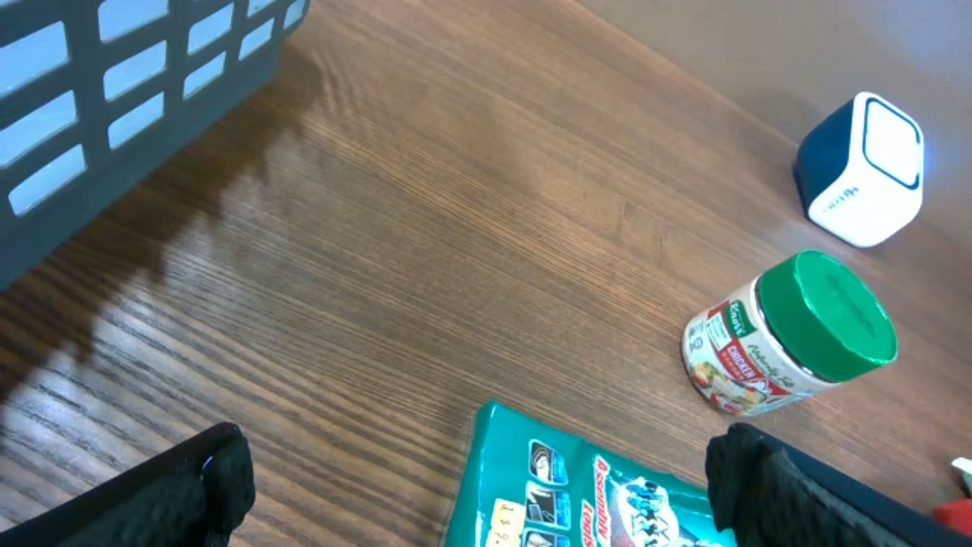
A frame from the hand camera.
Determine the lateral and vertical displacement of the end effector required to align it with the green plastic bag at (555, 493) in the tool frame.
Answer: 2.8 cm right; 9.5 cm down.
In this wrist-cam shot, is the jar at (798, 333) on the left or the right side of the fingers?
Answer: Right.
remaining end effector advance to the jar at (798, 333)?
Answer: About 13.0 cm.
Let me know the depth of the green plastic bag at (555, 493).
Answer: About 19.9 cm.
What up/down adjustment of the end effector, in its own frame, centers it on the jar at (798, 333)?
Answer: 5.8 cm down.
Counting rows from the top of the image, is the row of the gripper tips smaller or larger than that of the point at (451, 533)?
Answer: Smaller.
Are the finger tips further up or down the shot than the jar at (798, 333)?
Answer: Down.
